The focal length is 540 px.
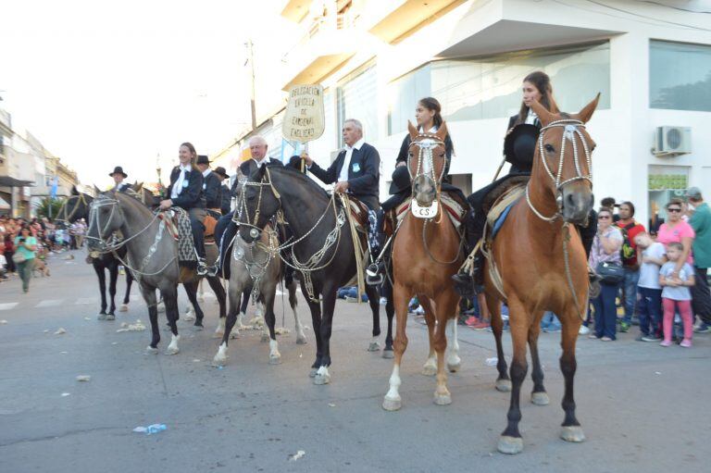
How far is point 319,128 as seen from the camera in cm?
912

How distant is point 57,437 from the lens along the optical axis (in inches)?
192

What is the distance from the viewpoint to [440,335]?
5781mm

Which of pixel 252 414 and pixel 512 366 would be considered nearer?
pixel 512 366

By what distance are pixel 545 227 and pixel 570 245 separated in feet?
1.00

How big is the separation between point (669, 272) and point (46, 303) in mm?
14291

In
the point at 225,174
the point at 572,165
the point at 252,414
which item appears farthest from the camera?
the point at 225,174

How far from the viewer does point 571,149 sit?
392 cm

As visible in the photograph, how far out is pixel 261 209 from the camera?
654cm

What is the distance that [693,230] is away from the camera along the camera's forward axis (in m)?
8.97

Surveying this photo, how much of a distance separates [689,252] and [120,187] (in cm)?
1043

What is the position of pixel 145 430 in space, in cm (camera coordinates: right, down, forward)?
(-194, 180, 498)

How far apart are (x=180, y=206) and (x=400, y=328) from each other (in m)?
5.13

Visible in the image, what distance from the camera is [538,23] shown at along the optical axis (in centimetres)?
1384

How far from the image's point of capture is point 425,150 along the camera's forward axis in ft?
16.6

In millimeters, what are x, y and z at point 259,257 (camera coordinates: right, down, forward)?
(-1343, 299, 7531)

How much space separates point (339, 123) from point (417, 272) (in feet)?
66.3

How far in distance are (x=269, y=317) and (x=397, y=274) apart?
261 centimetres

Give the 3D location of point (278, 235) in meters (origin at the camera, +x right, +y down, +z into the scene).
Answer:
(-1.09, -0.01, 7.58)

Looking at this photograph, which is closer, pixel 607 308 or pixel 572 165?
pixel 572 165

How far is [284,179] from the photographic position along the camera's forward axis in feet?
21.9

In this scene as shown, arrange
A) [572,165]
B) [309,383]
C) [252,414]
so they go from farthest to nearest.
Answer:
[309,383] → [252,414] → [572,165]
